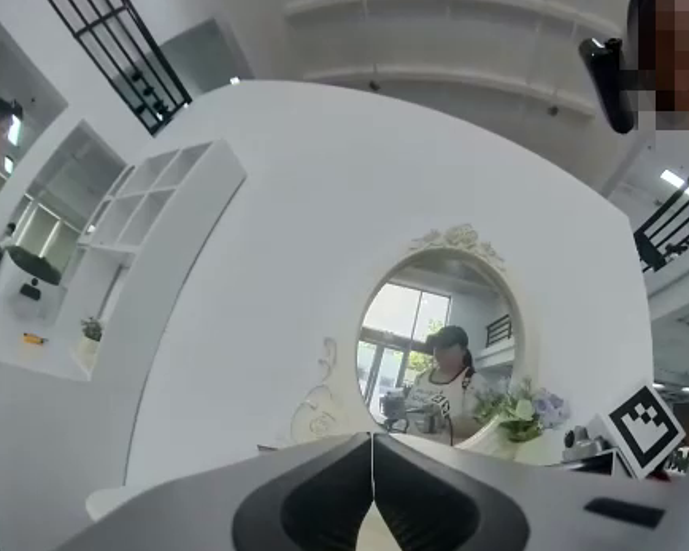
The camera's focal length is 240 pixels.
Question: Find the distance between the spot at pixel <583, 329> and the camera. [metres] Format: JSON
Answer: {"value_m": 0.524}

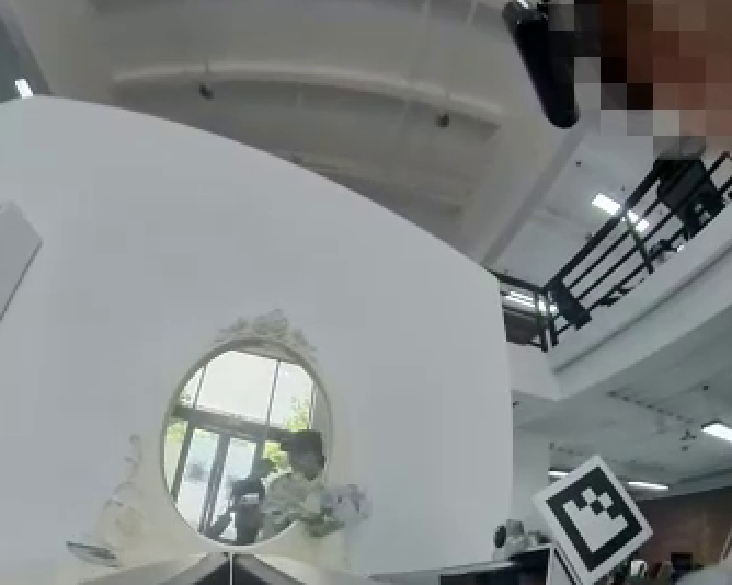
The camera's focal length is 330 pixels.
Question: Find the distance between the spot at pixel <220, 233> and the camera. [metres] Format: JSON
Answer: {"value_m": 1.205}

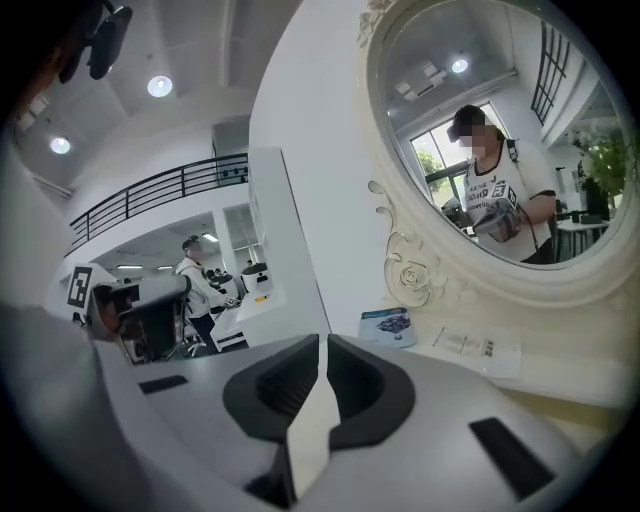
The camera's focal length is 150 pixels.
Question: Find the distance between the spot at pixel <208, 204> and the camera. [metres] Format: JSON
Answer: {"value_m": 2.465}

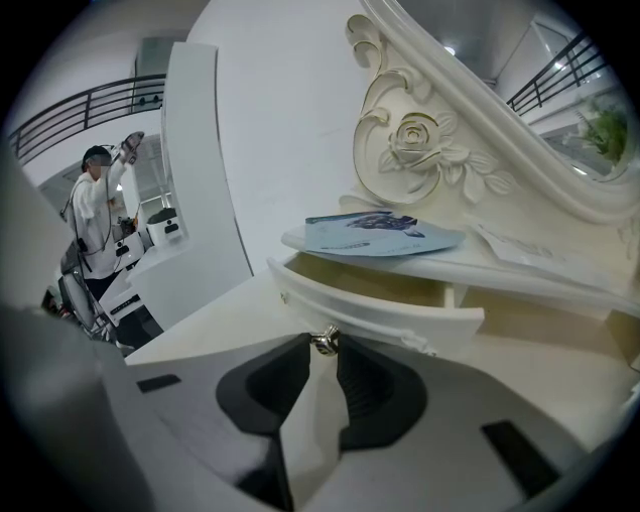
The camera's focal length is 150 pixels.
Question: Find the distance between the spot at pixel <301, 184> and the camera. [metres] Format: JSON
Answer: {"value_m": 0.371}

